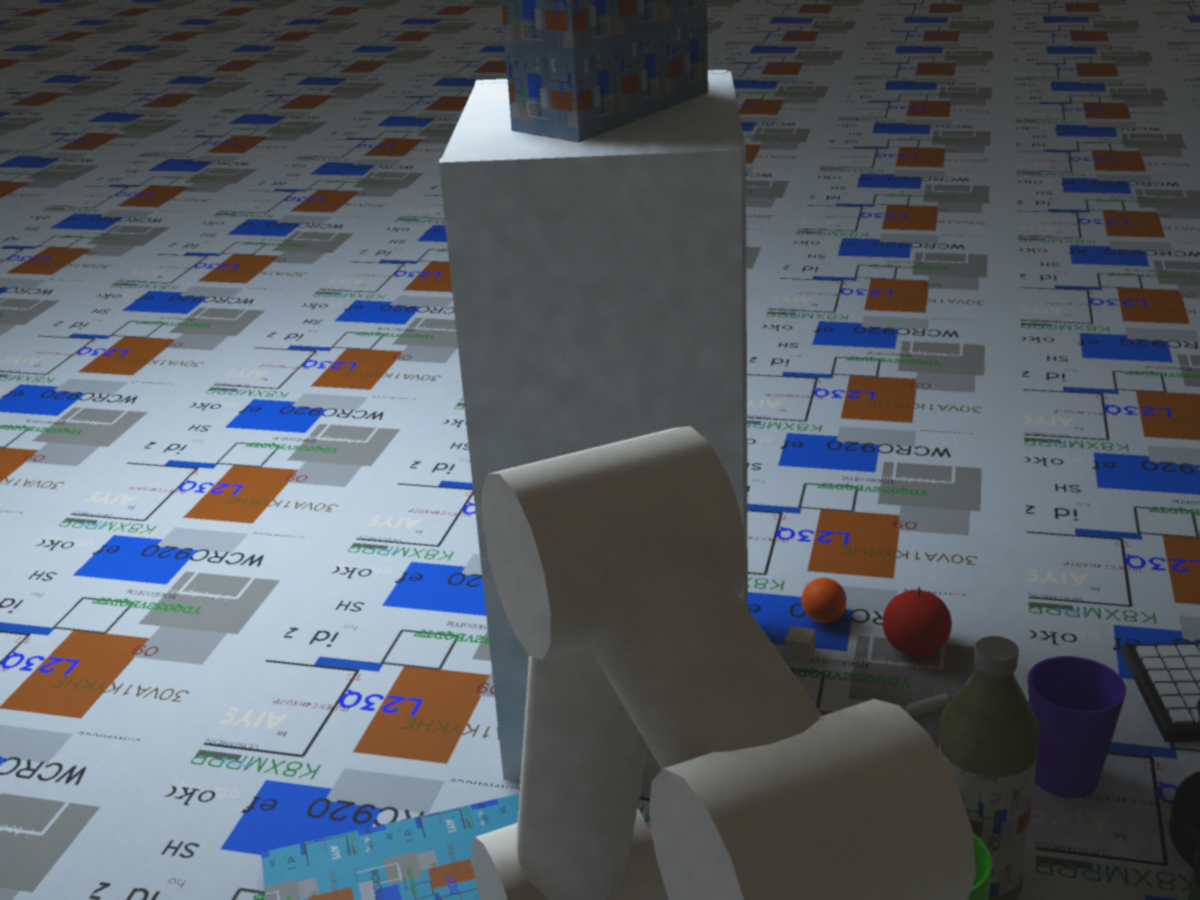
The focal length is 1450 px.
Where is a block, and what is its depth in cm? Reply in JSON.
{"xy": [800, 645], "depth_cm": 137.8}
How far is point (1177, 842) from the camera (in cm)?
113.5
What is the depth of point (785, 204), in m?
2.610
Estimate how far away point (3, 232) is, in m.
2.699
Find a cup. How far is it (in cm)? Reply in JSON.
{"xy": [1071, 731], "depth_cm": 116.1}
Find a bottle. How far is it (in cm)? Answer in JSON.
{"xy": [994, 759], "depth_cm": 103.0}
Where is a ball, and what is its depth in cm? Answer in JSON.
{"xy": [824, 600], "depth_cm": 141.7}
